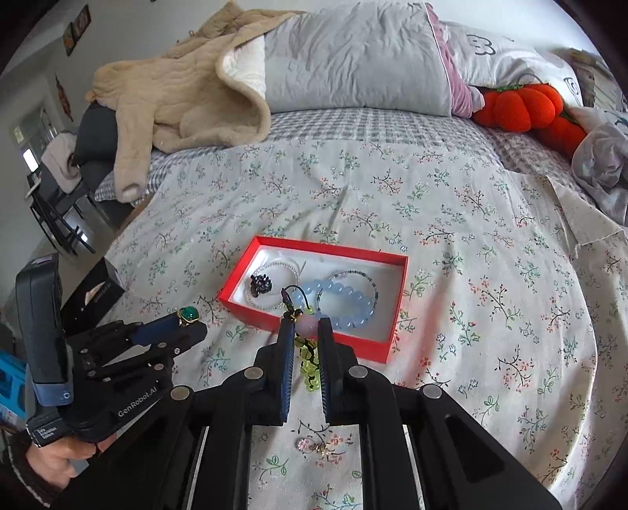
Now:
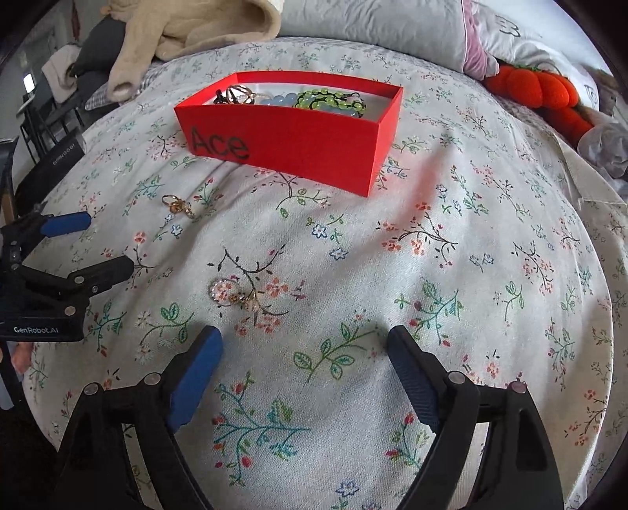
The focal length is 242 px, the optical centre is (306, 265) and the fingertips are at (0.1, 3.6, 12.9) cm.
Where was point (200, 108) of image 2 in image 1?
[247, 309]
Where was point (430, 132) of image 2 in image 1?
[433, 257]
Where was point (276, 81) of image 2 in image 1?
[295, 247]
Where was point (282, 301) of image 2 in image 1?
[341, 446]
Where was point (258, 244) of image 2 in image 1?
[319, 414]
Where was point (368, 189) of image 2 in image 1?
[386, 359]
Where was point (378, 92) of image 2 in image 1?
[387, 261]
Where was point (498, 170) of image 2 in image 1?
[494, 275]
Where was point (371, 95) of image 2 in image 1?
[383, 265]
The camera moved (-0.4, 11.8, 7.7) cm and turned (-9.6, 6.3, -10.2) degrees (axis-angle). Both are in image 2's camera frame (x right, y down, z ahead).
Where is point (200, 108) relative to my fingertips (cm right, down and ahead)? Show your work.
Same point in image 1: (247, 309)
Lens distortion: too large to triangulate
Depth by eye: about 15.1 cm
Right of the camera: about -8.6 cm
Down from the camera: about -12.7 cm
Offset = (right, down, depth) - fingertips = (-8.6, -12.7, 15.1) - (0.1, 3.6, 12.9) = (-8.7, -16.3, 2.2) cm
Between the fingers? no
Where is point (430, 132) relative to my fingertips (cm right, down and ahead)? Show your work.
Same point in image 1: (433, 257)
Lens distortion: too large to triangulate
Depth by eye: about 21.6 cm
Right of the camera: about 13.9 cm
Down from the camera: about -14.9 cm
Offset = (right, down, depth) - fingertips = (13.9, -14.9, 21.6) - (0.1, 3.6, 12.9) = (13.8, -18.5, 8.7) cm
Between the fingers? no
